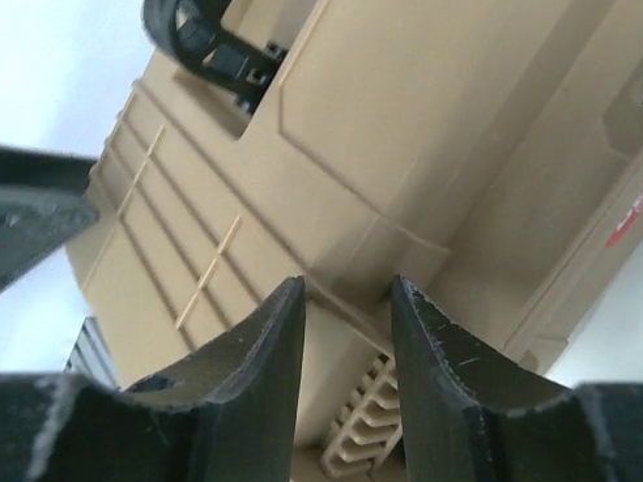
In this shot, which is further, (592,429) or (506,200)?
(506,200)

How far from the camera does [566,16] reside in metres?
0.132

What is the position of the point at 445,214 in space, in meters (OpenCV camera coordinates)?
(0.036, -0.008, 0.148)

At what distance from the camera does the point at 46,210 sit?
0.734ft

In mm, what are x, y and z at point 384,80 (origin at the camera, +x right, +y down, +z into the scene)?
(19, -48, 151)

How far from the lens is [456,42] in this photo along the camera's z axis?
5.44 inches

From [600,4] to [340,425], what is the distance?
0.143 metres

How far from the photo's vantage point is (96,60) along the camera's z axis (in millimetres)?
618

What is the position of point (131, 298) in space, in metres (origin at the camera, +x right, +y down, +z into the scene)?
(-0.084, 0.025, 0.231)

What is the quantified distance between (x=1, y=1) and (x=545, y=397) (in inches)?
25.93

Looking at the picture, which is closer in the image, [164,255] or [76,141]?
[164,255]

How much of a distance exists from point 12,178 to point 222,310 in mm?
194

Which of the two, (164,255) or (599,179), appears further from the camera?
(164,255)

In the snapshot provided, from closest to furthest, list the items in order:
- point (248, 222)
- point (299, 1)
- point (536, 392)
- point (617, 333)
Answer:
point (536, 392), point (248, 222), point (299, 1), point (617, 333)

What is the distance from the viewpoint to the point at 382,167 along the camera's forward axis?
0.483 ft

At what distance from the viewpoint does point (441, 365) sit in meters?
0.083

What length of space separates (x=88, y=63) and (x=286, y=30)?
0.490 m

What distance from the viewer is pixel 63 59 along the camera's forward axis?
59.8 cm

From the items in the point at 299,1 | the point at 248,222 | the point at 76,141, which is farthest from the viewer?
the point at 76,141

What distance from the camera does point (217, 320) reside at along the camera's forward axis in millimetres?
185

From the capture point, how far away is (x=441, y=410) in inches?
2.53

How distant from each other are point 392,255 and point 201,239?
0.084m

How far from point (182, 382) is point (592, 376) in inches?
10.91
